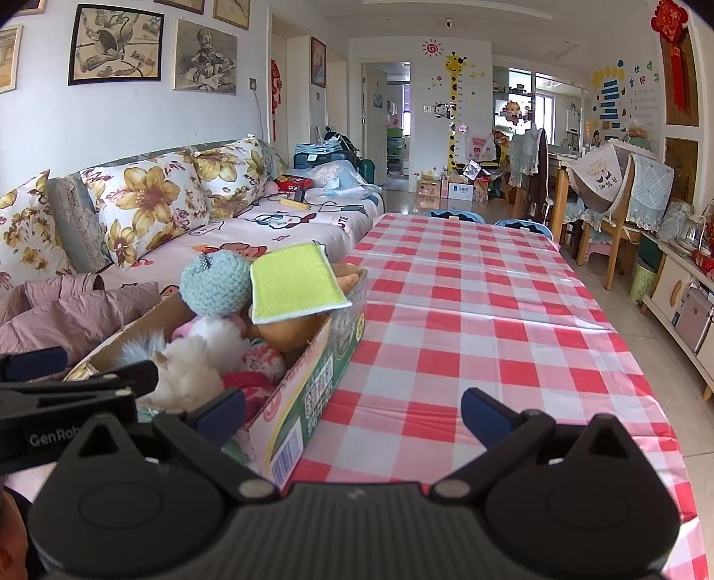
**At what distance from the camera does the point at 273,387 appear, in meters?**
Approximately 0.315 m

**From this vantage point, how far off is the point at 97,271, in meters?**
Approximately 0.866 m

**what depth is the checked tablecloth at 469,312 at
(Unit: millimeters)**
Approximately 522 mm

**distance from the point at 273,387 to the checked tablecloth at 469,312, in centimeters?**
Approximately 34.4 cm

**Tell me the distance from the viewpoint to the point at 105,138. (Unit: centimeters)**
Approximately 90.8 cm

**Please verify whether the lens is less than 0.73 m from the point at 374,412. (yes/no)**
Yes

